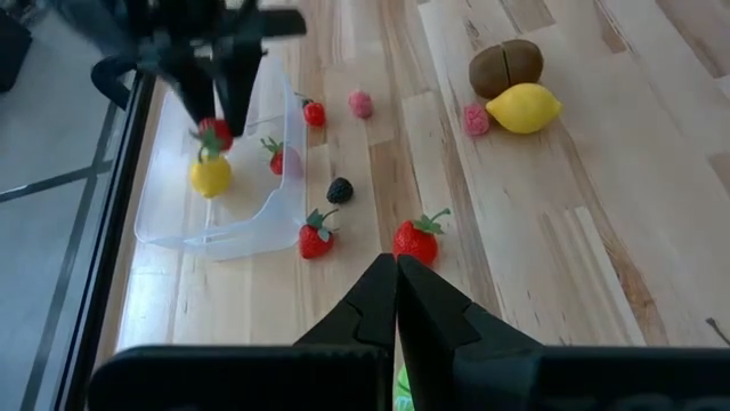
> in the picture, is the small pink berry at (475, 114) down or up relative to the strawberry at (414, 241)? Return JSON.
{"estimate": "up"}
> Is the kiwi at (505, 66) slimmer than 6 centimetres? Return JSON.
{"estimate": true}
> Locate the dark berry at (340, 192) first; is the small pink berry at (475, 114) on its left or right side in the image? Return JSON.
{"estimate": "right"}
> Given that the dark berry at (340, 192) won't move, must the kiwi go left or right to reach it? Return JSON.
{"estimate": "left"}
